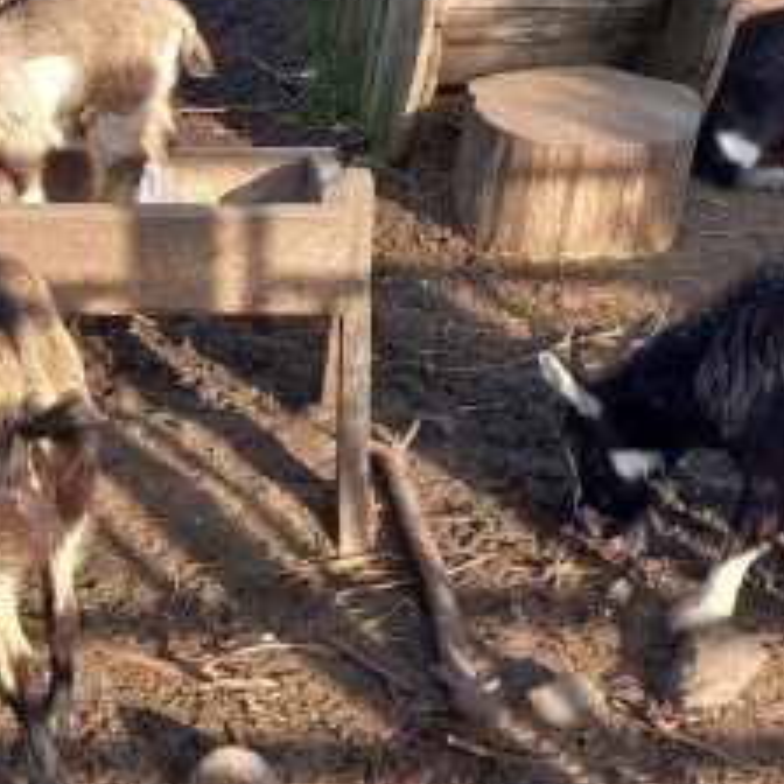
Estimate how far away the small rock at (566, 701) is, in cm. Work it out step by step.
Edges: (527, 701), (606, 701)
Physical size ≈ 18.5 cm
Size in the image = 606 − 527 = 79 px
Focal length ≈ 1750 px
Depth = focal length × physical size ÷ size in the image = 1750 × 18.5 ÷ 79 = 409.8 cm
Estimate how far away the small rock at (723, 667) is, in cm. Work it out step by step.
Edges: (672, 662), (767, 661)
Physical size ≈ 22.6 cm
Size in the image = √((767 − 672)² + (662 − 661)²) = 95 px
Depth = focal length × physical size ÷ size in the image = 1750 × 22.6 ÷ 95 = 416.3 cm
